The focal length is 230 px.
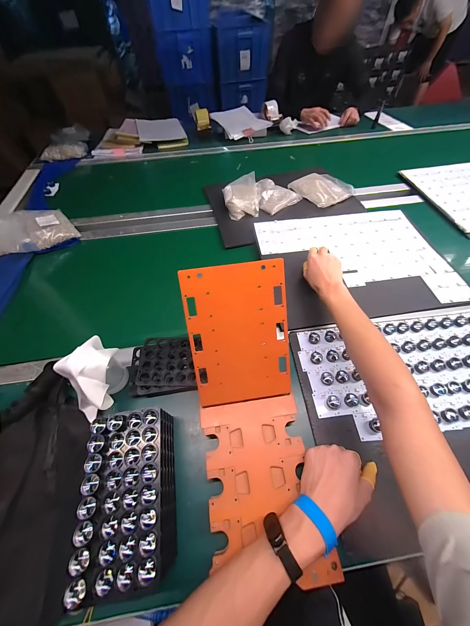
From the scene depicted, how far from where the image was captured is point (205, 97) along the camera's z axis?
183.3 centimetres

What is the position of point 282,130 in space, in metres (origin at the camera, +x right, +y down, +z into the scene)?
(0.223, -0.861, 1.081)

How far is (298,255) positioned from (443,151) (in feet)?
3.507

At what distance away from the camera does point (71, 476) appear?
371mm

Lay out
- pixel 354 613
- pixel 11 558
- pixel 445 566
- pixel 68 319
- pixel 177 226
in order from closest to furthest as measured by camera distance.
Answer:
pixel 445 566 → pixel 11 558 → pixel 354 613 → pixel 177 226 → pixel 68 319

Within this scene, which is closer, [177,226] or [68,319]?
[177,226]

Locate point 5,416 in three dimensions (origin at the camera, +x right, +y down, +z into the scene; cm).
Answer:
(-40.4, 18.2, 40.3)

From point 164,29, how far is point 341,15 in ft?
3.944

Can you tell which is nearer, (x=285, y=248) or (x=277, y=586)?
(x=277, y=586)

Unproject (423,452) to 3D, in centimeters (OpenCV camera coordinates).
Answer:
(21.7, 16.1, 26.4)

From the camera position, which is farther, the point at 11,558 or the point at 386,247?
the point at 386,247

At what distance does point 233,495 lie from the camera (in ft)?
1.117

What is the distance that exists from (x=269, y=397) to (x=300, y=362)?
116 mm

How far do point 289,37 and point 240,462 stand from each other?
5.813 ft

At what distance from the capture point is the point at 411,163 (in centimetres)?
107.1

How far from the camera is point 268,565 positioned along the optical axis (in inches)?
10.36

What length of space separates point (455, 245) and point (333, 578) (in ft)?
2.712

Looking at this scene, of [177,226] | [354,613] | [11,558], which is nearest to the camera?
[11,558]

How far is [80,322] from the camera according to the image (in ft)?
2.984

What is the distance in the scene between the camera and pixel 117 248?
79.1 centimetres

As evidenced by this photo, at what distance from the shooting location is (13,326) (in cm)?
62.8

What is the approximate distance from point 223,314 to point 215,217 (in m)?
0.511

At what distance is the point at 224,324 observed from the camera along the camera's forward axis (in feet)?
1.203
